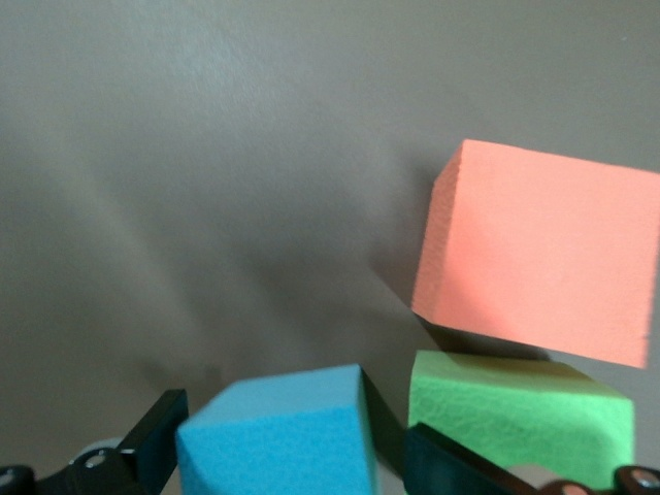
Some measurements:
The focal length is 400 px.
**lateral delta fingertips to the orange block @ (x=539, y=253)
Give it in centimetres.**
Estimate: 7.2 cm to the right.

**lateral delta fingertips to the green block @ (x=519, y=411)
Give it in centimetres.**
Estimate: 6.8 cm to the right.

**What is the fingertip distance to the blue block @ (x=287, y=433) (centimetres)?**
It's 4.6 cm.

